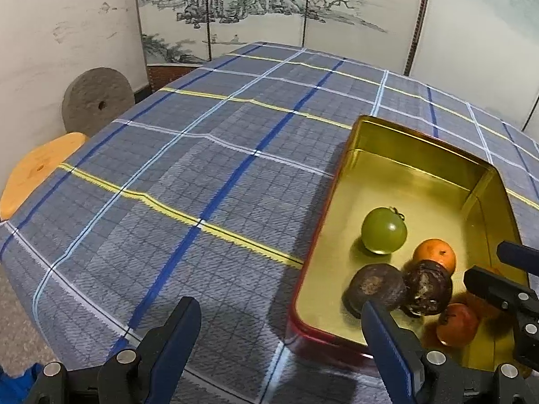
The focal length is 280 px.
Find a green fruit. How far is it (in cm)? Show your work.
Position in the image: (385, 233)
Endpoints: (384, 207), (384, 254)
Apparent span = 254 − 207 = 47 px
True span ≈ 3.6 cm
Depth = focal length × true span ÷ apparent span = 280 × 3.6 ÷ 47 = 21.4 cm
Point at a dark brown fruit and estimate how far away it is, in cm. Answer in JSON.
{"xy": [429, 285], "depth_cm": 16.4}
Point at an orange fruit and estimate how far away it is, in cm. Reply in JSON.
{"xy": [437, 250], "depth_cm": 18.6}
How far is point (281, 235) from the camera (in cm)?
22.5
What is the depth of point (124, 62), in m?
1.228
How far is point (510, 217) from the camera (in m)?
0.192
